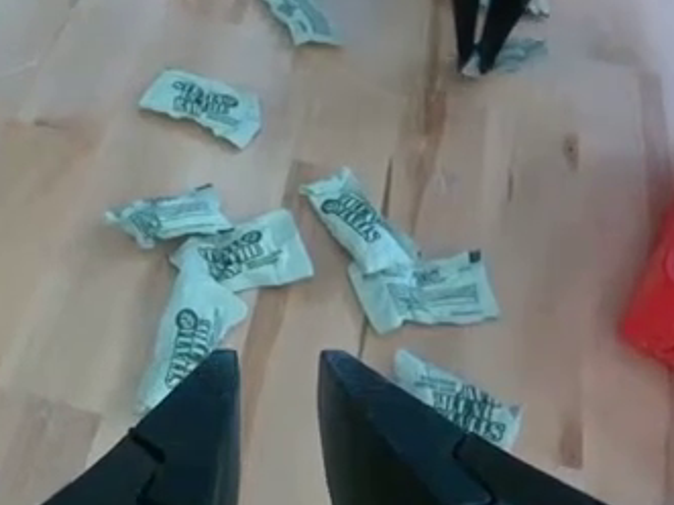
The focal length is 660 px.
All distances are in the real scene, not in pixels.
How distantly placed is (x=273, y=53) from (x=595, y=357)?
20.4 cm

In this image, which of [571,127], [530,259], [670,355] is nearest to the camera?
[670,355]

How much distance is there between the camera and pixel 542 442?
0.843 feet

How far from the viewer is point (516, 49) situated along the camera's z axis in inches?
14.49

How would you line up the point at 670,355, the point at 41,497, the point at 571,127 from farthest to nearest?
1. the point at 571,127
2. the point at 670,355
3. the point at 41,497

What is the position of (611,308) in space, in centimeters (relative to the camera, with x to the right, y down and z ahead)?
(11.1, 2.3, 29.4)

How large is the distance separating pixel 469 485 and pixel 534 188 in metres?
0.272

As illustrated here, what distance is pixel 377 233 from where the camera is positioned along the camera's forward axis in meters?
0.275

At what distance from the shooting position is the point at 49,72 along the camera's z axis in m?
0.307

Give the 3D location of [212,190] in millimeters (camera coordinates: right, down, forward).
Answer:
(-54, -27, 284)

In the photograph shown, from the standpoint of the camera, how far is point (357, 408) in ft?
0.271

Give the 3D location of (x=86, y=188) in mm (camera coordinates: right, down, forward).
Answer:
(-109, -28, 277)

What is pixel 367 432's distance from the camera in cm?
7.8

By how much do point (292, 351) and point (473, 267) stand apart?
8.4 cm

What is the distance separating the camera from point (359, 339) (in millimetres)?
265

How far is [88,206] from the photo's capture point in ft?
0.895

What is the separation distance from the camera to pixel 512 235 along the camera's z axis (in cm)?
30.5

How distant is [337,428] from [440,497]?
3.1 cm

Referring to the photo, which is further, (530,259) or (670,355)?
(530,259)

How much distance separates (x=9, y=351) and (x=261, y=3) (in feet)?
0.744

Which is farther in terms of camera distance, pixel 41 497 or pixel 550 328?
pixel 550 328

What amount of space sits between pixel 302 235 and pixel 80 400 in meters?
0.113

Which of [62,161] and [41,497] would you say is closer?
[41,497]
